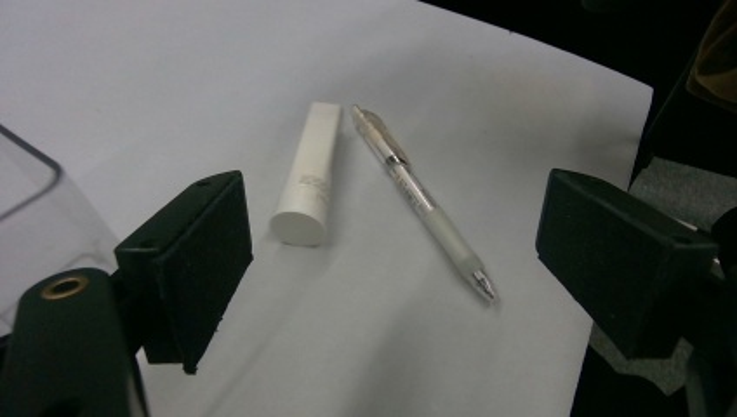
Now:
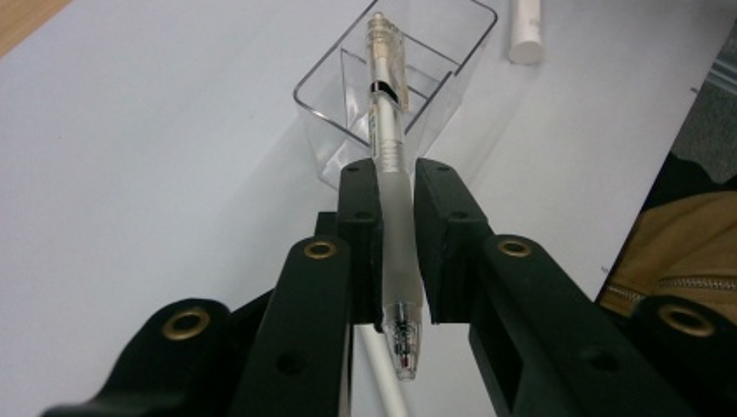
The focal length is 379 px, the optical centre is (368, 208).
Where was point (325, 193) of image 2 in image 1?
out of view
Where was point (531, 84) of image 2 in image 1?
[312, 282]
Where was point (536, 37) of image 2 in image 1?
[309, 205]
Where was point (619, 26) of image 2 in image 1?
[469, 184]
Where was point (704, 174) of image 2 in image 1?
[654, 399]
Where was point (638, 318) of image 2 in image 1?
on the gripper
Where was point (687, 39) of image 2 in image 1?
hidden
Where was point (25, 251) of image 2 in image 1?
out of view
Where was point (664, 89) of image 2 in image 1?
[546, 287]
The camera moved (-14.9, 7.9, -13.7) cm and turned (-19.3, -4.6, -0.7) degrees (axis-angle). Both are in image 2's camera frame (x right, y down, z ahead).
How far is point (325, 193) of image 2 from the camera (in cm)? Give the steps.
Match in image 1: out of view, so can't triangulate
Estimated depth ≈ 28.7 cm
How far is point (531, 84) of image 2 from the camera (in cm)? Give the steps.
Match in image 1: (312, 282)
Lens distortion: small
With the camera's turn undone = (312, 282) rotated by (19.3, 4.6, 0.7) degrees = (343, 152)
Parallax in x = 343 - 531 = -188 px
Pixels from centre = 343 - 368 = -25 px
Depth = (focal length * move right - pixels from centre * move ahead) / parallax = (379 * (-14.9) - (-25) * (-13.7)) / (-188) = (-5647.1 - 342.5) / (-188) = -5989.6 / (-188) = 31.9 cm
